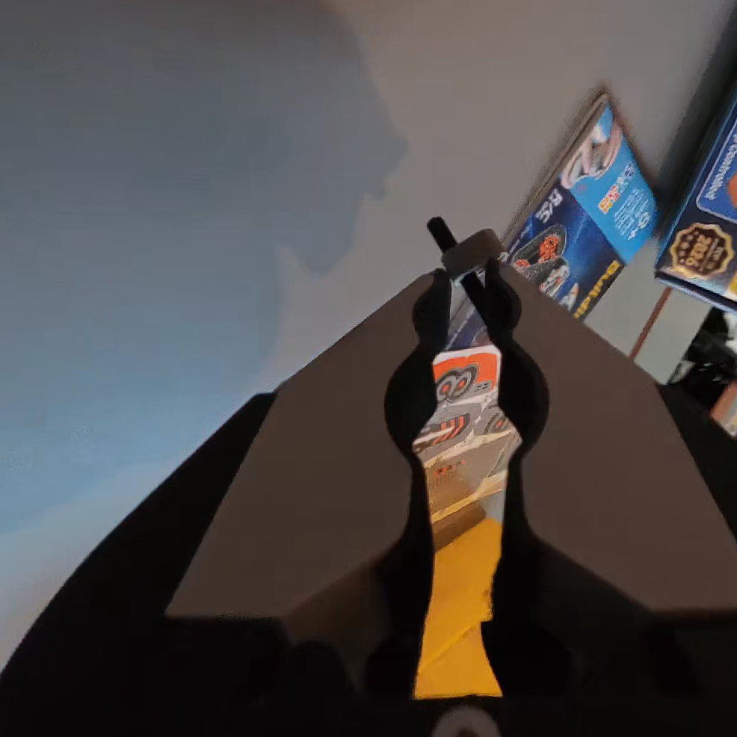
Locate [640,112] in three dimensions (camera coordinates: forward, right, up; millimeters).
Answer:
(245, 123, 116)

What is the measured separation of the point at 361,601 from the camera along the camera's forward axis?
0.072 meters

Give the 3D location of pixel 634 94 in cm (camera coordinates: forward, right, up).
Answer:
(23.3, 11.4, 11.8)

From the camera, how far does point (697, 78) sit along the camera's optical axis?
261 millimetres

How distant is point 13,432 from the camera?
154 mm

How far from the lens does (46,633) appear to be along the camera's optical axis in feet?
0.236

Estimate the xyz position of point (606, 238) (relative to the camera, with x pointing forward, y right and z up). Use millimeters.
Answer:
(286, 123, 67)

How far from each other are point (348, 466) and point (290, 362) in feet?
0.383

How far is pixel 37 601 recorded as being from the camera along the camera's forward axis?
192 millimetres

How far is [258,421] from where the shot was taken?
3.73 inches

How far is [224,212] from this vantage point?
0.498 feet

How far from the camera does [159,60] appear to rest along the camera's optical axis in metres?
0.122

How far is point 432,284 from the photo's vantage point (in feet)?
0.400
